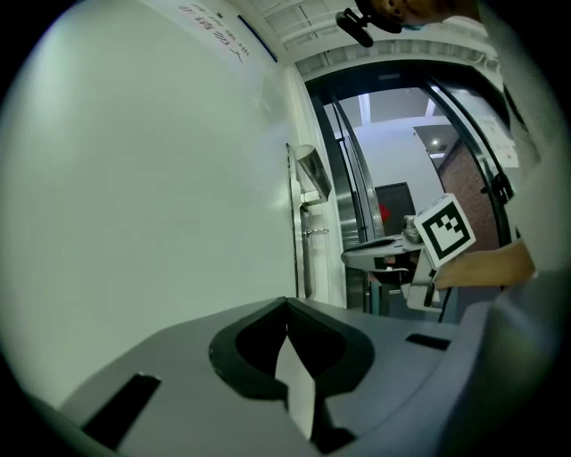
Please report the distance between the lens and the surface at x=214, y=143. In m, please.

0.106

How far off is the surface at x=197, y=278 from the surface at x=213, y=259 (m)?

0.019

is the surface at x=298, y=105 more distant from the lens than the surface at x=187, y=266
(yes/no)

Yes

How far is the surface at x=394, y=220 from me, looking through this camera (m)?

2.420

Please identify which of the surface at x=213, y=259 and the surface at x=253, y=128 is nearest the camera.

surface at x=213, y=259

